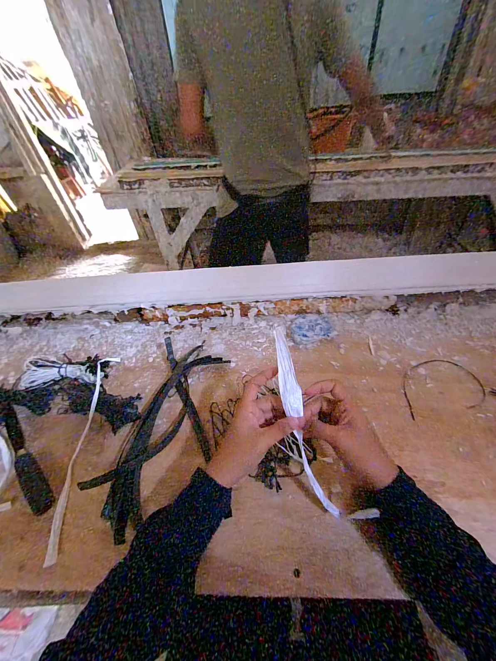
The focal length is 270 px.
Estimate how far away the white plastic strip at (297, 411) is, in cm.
34.0
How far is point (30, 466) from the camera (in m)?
0.403
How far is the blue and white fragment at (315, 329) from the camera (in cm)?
56.0
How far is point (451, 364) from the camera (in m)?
0.467
